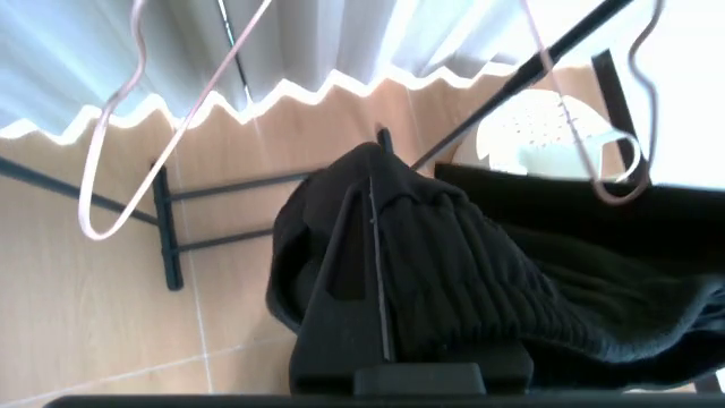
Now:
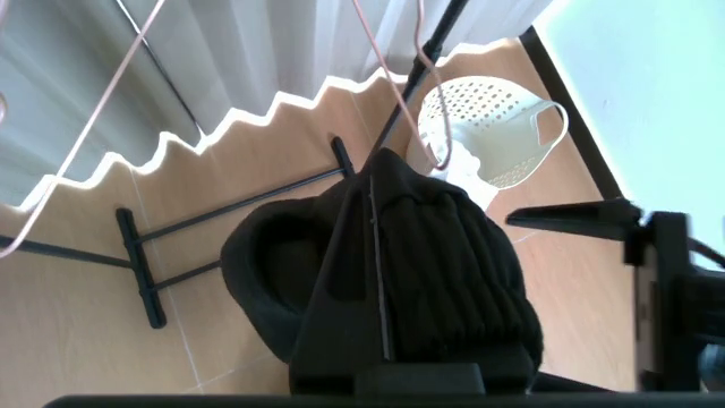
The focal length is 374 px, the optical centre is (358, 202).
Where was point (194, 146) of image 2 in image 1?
[239, 112]
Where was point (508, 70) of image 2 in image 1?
[573, 91]
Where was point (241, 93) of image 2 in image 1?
[299, 64]
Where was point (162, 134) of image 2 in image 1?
[210, 93]
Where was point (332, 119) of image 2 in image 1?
[383, 110]
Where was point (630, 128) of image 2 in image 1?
[696, 175]
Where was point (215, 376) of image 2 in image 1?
[223, 349]
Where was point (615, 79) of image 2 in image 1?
[692, 121]
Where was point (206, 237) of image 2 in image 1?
[238, 207]
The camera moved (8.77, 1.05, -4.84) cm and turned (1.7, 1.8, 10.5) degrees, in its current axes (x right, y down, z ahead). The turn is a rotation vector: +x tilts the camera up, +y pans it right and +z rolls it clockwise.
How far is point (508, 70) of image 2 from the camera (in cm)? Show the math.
In image 1: (573, 91)
Lens distortion: small
Corrected for the turn = (573, 91) rotated by (-1.7, -1.8, -10.5) degrees = (534, 69)
Disparity in x = 534 - 508 = 26 px
Pixels from centre = 534 - 358 = 176 px
Depth = (focal length · move right - pixels from centre · move ahead) / disparity = (374 · 8.77 - 176 · (-4.84)) / 26 = (3279.98 - (-851.84)) / 26 = 4131.82 / 26 = 158.9 cm
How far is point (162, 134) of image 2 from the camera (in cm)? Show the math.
In image 1: (210, 93)
Lens distortion: small
Corrected for the turn = (210, 93) rotated by (-1.7, -1.8, -10.5) degrees = (181, 133)
Disparity in x = 181 - 162 = 19 px
Pixels from centre = 181 - 358 = -177 px
Depth = (focal length · move right - pixels from centre · move ahead) / disparity = (374 · 8.77 - (-177) · (-4.84)) / 19 = (3279.98 - 856.68) / 19 = 2423.3 / 19 = 127.5 cm
